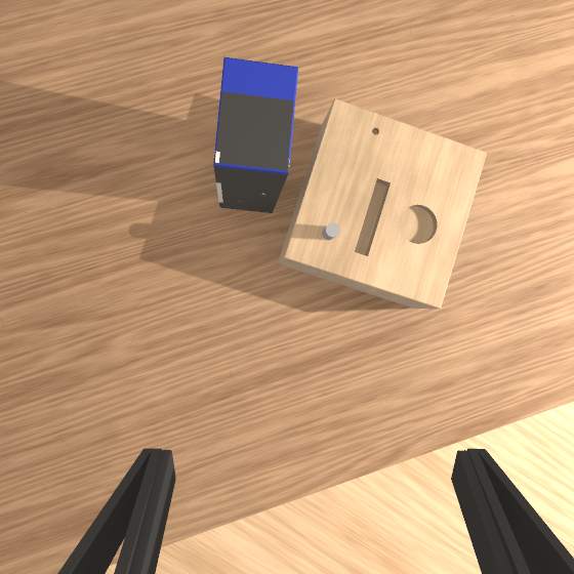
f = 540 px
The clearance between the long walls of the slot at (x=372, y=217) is 0.9 centimetres.
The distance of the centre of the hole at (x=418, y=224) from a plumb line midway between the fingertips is 13.1 centimetres.
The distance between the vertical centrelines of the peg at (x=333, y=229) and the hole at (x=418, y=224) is 5.8 centimetres.
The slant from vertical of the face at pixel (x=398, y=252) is 90 degrees.
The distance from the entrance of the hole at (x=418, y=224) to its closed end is 0.7 centimetres.
